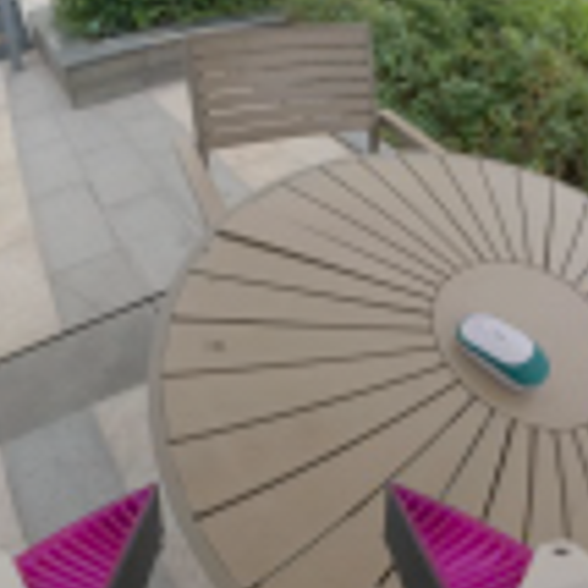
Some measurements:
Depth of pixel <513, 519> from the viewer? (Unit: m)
The picture puts pixel <513, 519> at a depth of 0.34 meters.
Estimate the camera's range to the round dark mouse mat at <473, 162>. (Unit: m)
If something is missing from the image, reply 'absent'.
absent
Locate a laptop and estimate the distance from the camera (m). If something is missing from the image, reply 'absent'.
absent
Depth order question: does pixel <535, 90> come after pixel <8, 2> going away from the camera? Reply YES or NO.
NO.
